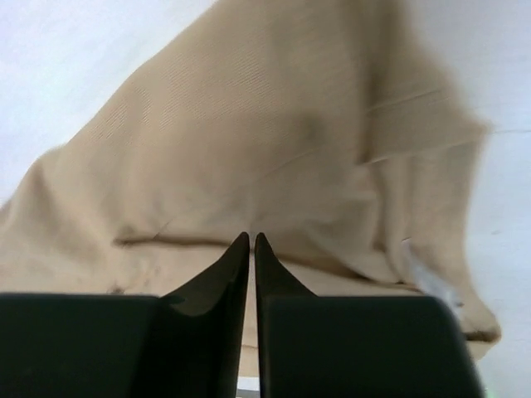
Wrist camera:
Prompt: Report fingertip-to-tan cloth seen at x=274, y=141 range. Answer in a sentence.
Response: I estimate 0.048m.

